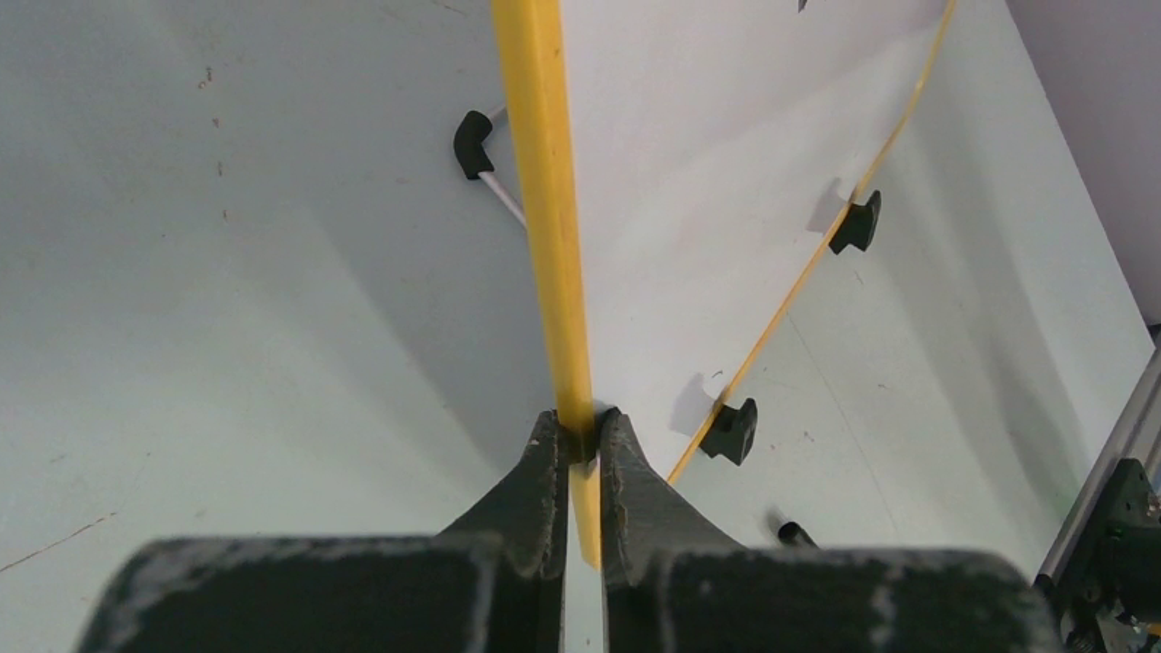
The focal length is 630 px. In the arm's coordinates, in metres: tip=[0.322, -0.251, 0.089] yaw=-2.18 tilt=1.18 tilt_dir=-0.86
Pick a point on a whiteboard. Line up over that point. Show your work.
Whiteboard: at (740, 98)
Spot straight below the gripper: (468, 455)
Gap right in the image ≈ 0.017 m
Gap up in the image ≈ 0.072 m
Image right, in the arm's axes = (cos(yaw), sin(yaw)) = (cos(-2.18), sin(-2.18)) = (-0.572, -0.820)
Image up, in the arm's axes = (-sin(yaw), cos(yaw)) = (0.820, -0.572)
Move = gap right * image right + gap up * image up = 0.017 * (-0.572, -0.820) + 0.072 * (0.820, -0.572) = (0.049, -0.055) m
New position = tip + move = (0.322, -0.251) + (0.049, -0.055) = (0.371, -0.306) m
Distance to move = sqrt(0.049^2 + (-0.055)^2) = 0.074 m
Lined up to begin with (within 0.02 m)? 0.074 >= 0.02, so no
